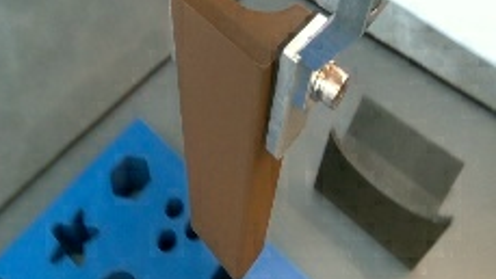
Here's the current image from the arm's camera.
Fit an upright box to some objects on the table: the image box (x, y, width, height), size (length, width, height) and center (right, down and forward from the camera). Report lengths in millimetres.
- dark gray curved block: [314, 97, 150, 171], [118, 116, 65], [156, 26, 384] mm

